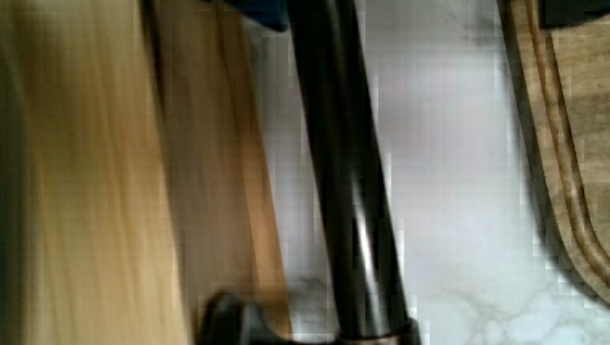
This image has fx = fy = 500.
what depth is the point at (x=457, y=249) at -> 229 mm or so.
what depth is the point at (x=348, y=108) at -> 147 mm or so.
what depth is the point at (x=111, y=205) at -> 112 mm or so.
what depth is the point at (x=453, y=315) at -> 229 mm or so.
